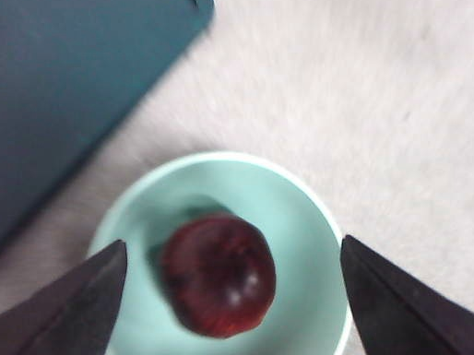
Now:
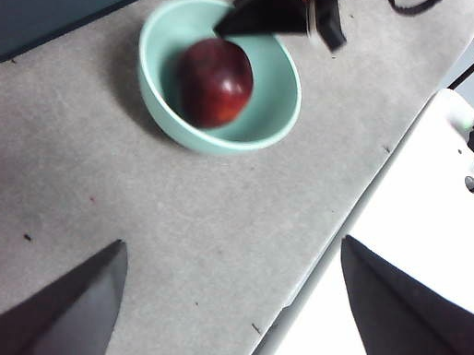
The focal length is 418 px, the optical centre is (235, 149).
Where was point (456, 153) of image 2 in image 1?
out of view
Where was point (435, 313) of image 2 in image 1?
on the gripper
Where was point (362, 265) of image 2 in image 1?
on the gripper
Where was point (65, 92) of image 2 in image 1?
hidden
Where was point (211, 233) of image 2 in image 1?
out of view
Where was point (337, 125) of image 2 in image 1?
[430, 231]
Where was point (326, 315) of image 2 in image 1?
out of view
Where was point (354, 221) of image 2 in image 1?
out of view
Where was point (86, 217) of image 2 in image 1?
out of view
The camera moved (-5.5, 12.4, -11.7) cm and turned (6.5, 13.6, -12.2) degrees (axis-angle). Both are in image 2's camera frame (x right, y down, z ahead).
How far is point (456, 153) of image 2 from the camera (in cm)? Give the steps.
Match in image 1: out of view, so can't triangulate
Estimated depth ≈ 45.2 cm
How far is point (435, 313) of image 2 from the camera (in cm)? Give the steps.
Match in image 1: it moves with the camera, so can't triangulate
Estimated depth ≈ 8.0 cm
